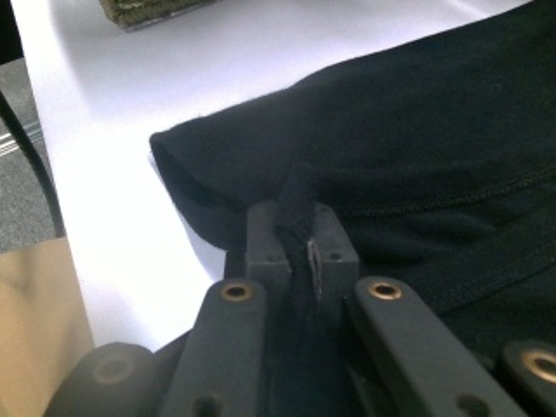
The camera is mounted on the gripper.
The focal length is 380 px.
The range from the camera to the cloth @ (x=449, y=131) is 15.8cm.
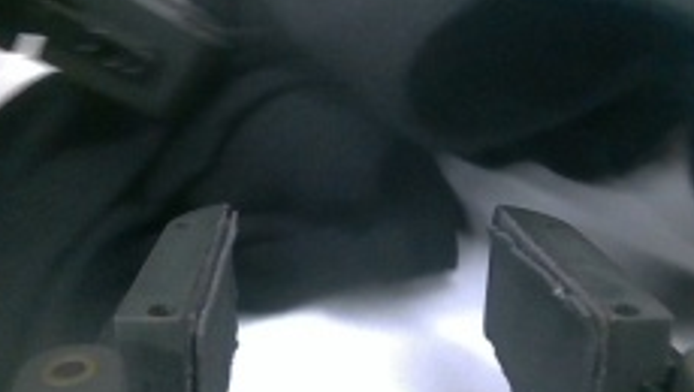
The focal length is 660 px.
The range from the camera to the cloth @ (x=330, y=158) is 13.7cm.
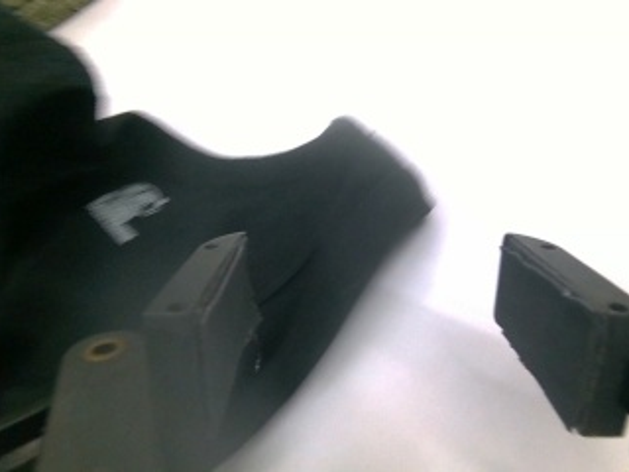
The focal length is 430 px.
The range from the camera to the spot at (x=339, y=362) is 12.8cm.
